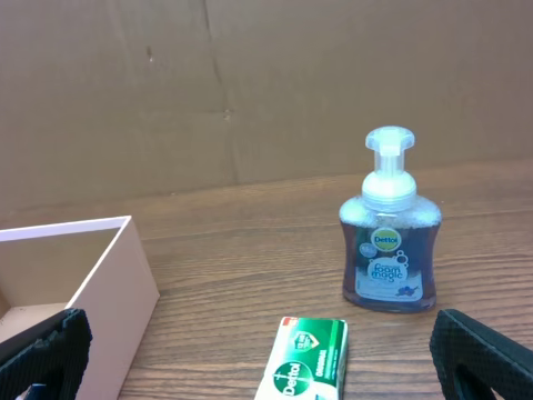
[request] With the purple soap pump bottle at 390,236 as reference, answer right or left: where is the green soap box at 305,359 in the image?
[reply] left
[request] Given the green soap box at 305,359, is the purple soap pump bottle at 390,236 down or up from it in the picture?
[reply] up
